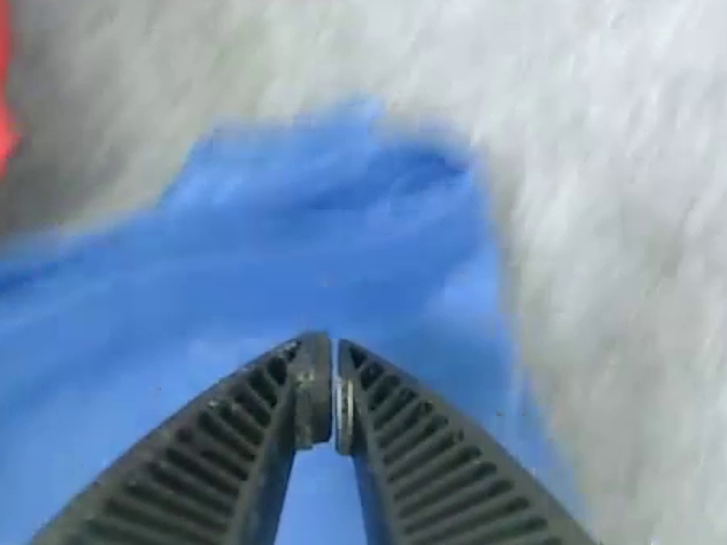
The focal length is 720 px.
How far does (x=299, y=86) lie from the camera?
0.567 feet

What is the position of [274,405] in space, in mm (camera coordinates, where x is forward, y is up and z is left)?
(118, -21, 14)

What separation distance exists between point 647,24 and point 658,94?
0.018 m

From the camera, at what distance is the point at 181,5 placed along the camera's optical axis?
0.165 metres

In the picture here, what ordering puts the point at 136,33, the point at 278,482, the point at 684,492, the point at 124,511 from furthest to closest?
the point at 684,492 → the point at 136,33 → the point at 278,482 → the point at 124,511

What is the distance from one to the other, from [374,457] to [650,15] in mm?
142

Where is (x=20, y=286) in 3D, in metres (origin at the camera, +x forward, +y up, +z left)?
(0.164, -0.003, 0.076)

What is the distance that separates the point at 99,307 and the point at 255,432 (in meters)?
0.075

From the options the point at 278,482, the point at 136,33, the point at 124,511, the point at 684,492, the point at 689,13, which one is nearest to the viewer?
the point at 124,511

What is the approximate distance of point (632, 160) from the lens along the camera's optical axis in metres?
0.190

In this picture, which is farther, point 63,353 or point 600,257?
point 600,257

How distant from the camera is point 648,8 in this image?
183 mm

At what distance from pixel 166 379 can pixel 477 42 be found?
0.111 m

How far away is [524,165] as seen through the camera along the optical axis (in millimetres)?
185

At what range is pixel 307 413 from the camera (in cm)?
12.2

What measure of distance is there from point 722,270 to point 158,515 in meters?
0.169

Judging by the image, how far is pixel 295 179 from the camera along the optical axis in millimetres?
171

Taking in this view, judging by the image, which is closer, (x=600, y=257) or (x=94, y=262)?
(x=94, y=262)

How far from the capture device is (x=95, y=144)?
16.7 cm

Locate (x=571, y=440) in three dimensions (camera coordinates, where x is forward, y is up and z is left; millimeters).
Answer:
(199, -46, -57)

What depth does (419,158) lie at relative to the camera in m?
0.176

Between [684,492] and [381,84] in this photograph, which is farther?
[684,492]
